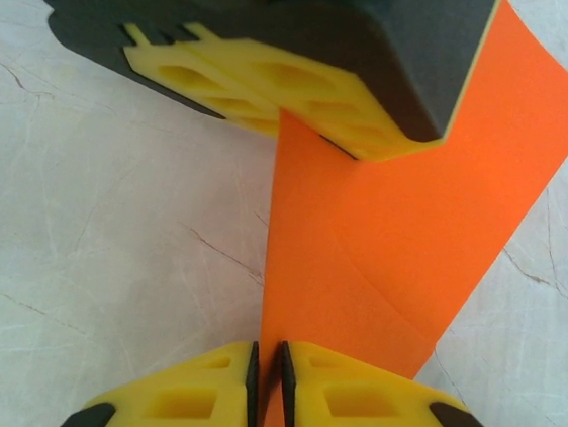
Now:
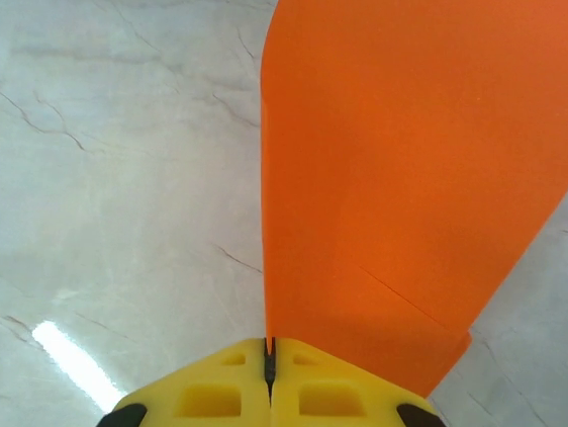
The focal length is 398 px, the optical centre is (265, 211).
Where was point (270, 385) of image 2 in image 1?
on the gripper
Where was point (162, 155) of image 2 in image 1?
[129, 115]
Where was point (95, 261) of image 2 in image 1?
[33, 230]
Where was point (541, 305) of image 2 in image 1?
[472, 309]
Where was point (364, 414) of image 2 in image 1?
on the gripper
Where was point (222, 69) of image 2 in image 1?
hidden
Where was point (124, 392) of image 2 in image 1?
[65, 392]
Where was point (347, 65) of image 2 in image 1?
hidden
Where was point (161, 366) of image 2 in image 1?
[115, 361]
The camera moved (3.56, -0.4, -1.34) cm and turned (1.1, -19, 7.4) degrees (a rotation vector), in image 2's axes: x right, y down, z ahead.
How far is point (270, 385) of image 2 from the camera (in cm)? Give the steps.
Match in image 1: it moves with the camera, so can't triangulate
Depth ≈ 6.9 cm
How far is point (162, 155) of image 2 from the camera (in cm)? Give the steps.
Match in image 1: (129, 115)
Lens distortion: small
Corrected for the turn = (129, 115) rotated by (-1.1, 19, -7.4) degrees = (256, 137)
Disparity in x = 256 − 162 = 94 px
Pixels from centre = 256 − 265 = -9 px
Depth = (focal length × move right − pixels from centre × move ahead) / disparity = (398 × 3.56 − (-9) × (-1.34)) / 94 = (1416.88 − 12.06) / 94 = 1404.82 / 94 = 14.9 cm
